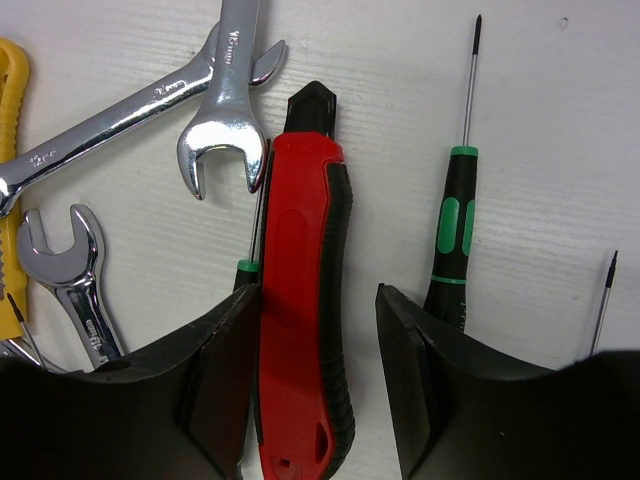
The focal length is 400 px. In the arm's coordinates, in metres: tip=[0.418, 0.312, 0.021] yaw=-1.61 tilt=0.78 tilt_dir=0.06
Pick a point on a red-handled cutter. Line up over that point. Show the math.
Red-handled cutter: pixel (301, 200)
Where the gripper would land: (316, 293)
Error right in the image ≈ -0.005 m
Error up in the image ≈ 0.035 m
Image right, in the arm's axes = (cos(yaw), sin(yaw)) = (cos(-1.61), sin(-1.61)) = (-0.039, -0.999)
Image up, in the arm's axes = (-sin(yaw), cos(yaw)) = (0.999, -0.039)
Move = error right × image right + error up × image up = -0.005 × (-0.039, -0.999) + 0.035 × (0.999, -0.039) = (0.035, 0.004) m
Target = tip + move = (0.418, 0.312) + (0.035, 0.004) = (0.453, 0.316) m
Distance to move = √(0.035² + 0.004²) = 0.035 m
Lined up already (within 0.02 m)? 0.035 ≥ 0.02, so no
